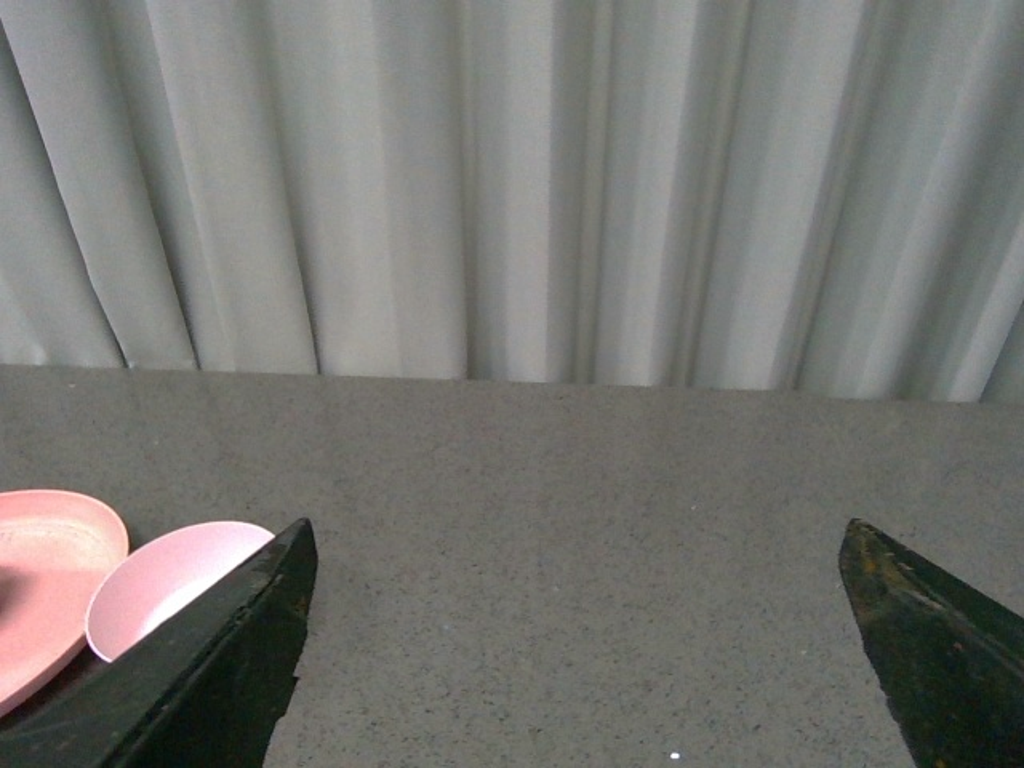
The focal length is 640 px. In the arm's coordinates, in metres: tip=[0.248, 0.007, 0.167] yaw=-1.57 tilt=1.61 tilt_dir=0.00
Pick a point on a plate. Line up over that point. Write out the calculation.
Plate: at (168, 572)
Where the gripper would land: below the picture
Error right in the picture ~ -0.255 m
Error up in the picture ~ 0.257 m
Picture right, in the arm's axes = (cos(yaw), sin(yaw)) = (cos(-1.57), sin(-1.57)) = (0.001, -1.000)
Picture up, in the arm's axes = (-sin(yaw), cos(yaw)) = (1.000, 0.001)
Move = error right * picture right + error up * picture up = -0.255 * (0.001, -1.000) + 0.257 * (1.000, 0.001) = (0.257, 0.255) m
Target = tip + move = (0.248, 0.007) + (0.257, 0.255) = (0.505, 0.262) m
Distance to move = sqrt(0.257**2 + 0.255**2) = 0.362 m
Lined up to begin with (within 0.02 m)? 0.362 >= 0.02, so no
